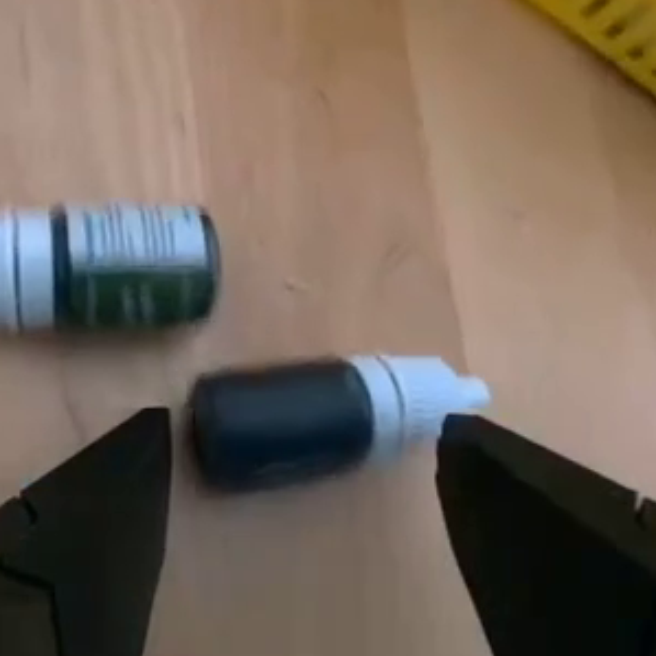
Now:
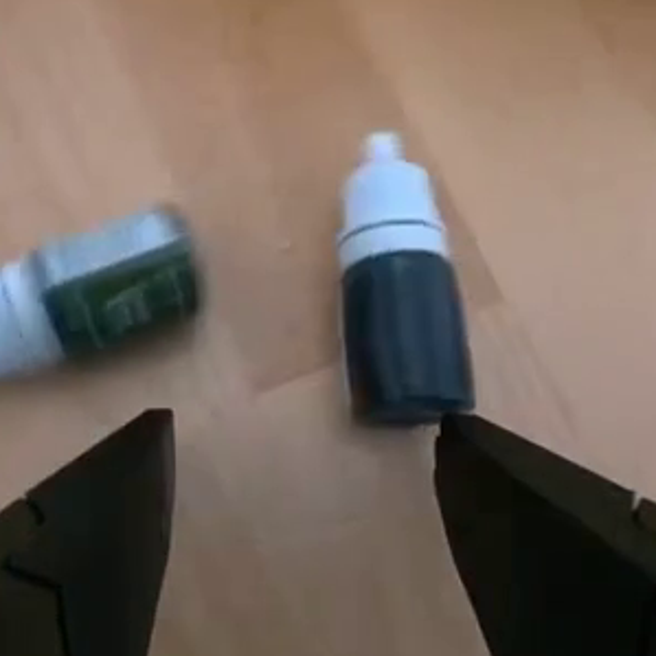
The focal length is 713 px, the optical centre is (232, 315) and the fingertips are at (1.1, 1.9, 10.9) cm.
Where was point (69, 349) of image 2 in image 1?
[59, 319]
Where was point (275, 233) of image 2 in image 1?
[287, 269]
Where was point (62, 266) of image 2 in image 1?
[85, 239]
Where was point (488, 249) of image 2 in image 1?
[470, 345]
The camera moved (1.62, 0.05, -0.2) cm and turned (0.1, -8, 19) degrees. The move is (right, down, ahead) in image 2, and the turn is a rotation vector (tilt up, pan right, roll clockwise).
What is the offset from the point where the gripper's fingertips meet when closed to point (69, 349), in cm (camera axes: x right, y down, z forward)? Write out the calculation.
Same point in image 1: (59, 319)
Lens distortion: small
Corrected for the turn = (59, 319) rotated by (-0.1, 8, -19) degrees = (170, 359)
Shift in x = 170 − 69 = 101 px
Pixels from centre = 170 − 232 = -62 px
Depth = (focal length × move right − pixels from centre × move ahead) ÷ shift = (713 × 1.62 − (-62) × (-0.2)) ÷ 101 = (1155.06 − 12.4) ÷ 101 = 1142.66 ÷ 101 = 11.3 cm
Right of the camera = (x − centre x) × depth ÷ focal length = (69 − 232) × 11.3 ÷ 713 = -2.6 cm
Down from the camera = (y − centre y) × depth ÷ focal length = (349 − 315) × 11.3 ÷ 713 = 0.5 cm
Offset = (right, down, depth) − fingertips = (-2.6, 0.5, 11.3) − (1.1, 1.9, 10.9) = (-3.7, -1.4, 0.4) cm
Between the fingers? maybe
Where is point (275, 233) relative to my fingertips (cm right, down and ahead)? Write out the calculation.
Same point in image 1: (287, 269)
Lens distortion: small
Corrected for the turn = (287, 269) rotated by (-0.1, 8, -19) degrees = (369, 237)
Shift in x = 369 − 275 = 94 px
Pixels from centre = 369 − 232 = 137 px
Depth = (focal length × move right − pixels from centre × move ahead) ÷ shift = (713 × 1.62 − 137 × (-0.2)) ÷ 94 = (1155.06 − (-27.4)) ÷ 94 = 1182.46 ÷ 94 = 12.6 cm
Right of the camera = (x − centre x) × depth ÷ focal length = (275 − 232) × 12.6 ÷ 713 = 0.8 cm
Down from the camera = (y − centre y) × depth ÷ focal length = (233 − 315) × 12.6 ÷ 713 = -1.4 cm
Offset = (right, down, depth) − fingertips = (0.8, -1.4, 12.6) − (1.1, 1.9, 10.9) = (-0.3, -3.3, 1.7) cm
Between the fingers? no
